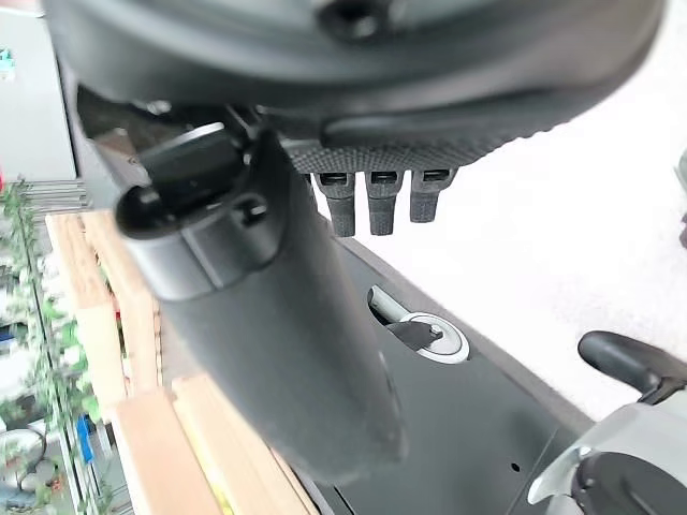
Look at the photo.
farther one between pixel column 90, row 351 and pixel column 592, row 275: pixel column 90, row 351
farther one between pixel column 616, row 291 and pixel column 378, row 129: pixel column 616, row 291
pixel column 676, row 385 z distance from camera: 15.9 inches
